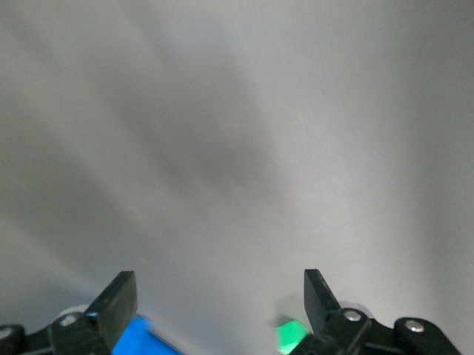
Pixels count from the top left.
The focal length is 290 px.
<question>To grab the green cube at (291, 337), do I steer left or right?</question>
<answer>The answer is right.</answer>
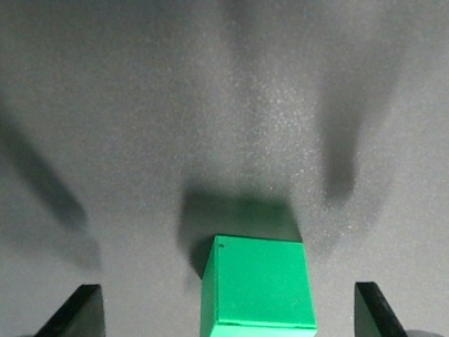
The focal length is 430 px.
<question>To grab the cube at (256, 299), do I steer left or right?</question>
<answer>The answer is right.</answer>
